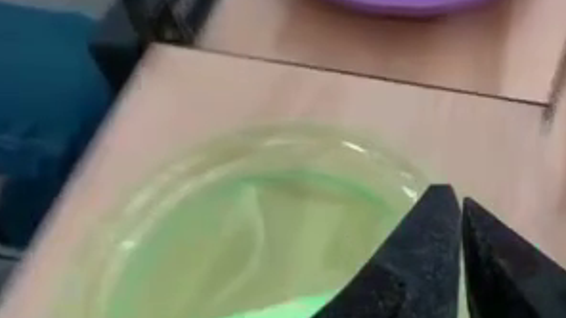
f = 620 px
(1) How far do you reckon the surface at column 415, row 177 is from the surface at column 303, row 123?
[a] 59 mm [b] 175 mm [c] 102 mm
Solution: a
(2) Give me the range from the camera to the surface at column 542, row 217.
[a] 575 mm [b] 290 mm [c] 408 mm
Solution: b
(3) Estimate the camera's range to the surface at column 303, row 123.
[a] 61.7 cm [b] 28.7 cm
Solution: b
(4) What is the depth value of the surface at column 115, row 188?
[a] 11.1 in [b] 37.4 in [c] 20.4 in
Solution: a
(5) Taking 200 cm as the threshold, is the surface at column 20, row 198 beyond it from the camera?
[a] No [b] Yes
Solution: a
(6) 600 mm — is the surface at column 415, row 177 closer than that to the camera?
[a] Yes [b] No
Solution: a
